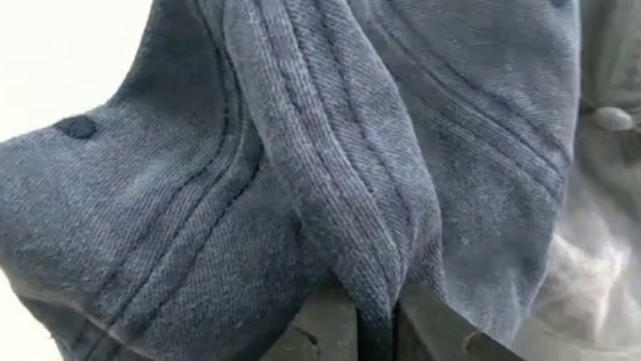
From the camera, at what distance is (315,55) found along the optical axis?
101mm

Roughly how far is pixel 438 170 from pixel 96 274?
86 millimetres

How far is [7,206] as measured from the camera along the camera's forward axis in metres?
0.102

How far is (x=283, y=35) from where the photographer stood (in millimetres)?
100

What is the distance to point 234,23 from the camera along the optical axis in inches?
4.05

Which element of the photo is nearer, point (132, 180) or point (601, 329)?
point (132, 180)

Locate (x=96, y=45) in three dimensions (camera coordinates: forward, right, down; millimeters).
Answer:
(485, -225, -135)

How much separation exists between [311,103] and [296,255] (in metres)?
0.033

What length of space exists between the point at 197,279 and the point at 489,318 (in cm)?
7.8

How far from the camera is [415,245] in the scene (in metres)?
0.100

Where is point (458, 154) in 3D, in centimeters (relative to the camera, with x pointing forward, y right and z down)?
(12.7, 3.8, -0.7)

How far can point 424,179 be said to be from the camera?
0.103m

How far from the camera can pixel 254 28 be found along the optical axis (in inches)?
3.96

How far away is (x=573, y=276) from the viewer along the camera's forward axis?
20.6 centimetres

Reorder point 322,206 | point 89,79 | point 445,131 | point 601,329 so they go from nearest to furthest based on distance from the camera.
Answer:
point 322,206
point 445,131
point 601,329
point 89,79

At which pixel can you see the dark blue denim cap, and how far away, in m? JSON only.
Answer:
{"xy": [344, 134], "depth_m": 0.098}

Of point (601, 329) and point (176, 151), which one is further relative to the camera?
point (601, 329)

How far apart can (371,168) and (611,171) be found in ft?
0.617
